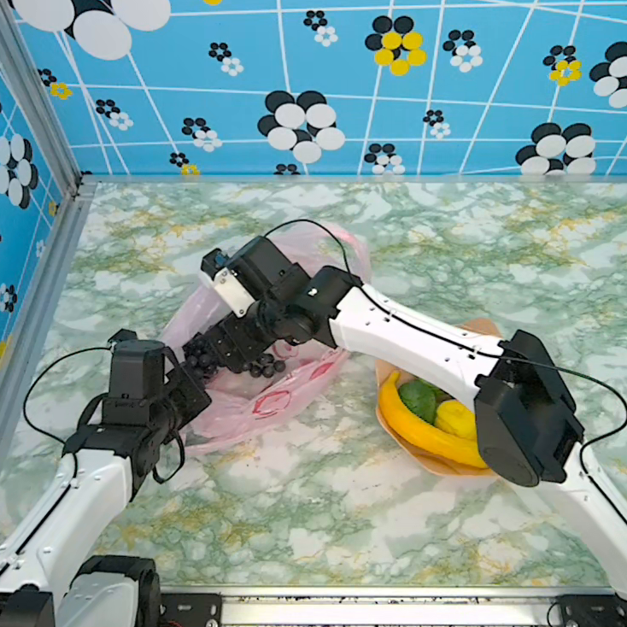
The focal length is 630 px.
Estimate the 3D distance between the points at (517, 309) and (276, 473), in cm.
47.0
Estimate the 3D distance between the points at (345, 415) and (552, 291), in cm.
41.5
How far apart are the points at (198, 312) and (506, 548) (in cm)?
51.0
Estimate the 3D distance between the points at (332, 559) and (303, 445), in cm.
15.5
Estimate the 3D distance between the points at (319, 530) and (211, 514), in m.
0.145
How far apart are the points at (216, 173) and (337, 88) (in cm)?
31.4
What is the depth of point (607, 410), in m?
0.926
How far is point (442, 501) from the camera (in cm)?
85.1
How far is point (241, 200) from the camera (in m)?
1.197
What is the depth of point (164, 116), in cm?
116.2
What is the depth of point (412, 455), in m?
0.829
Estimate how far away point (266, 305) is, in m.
0.781
